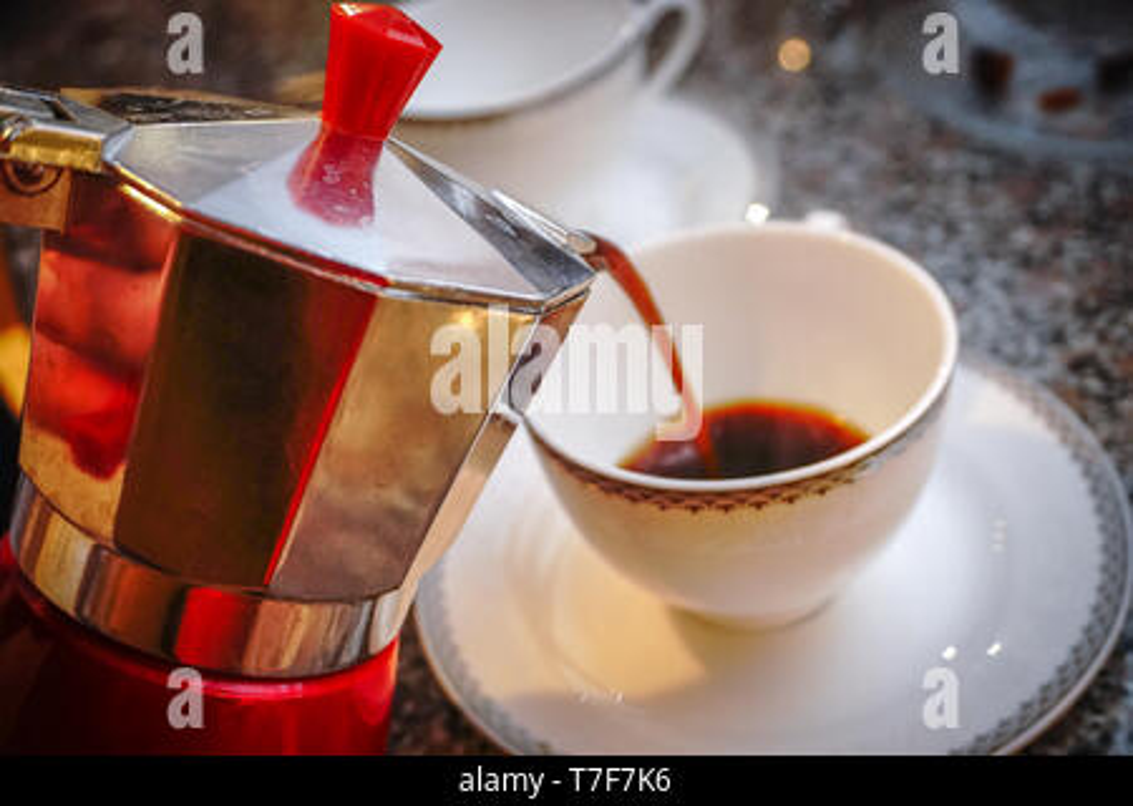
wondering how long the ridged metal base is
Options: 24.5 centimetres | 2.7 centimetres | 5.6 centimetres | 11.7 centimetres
5.6 centimetres

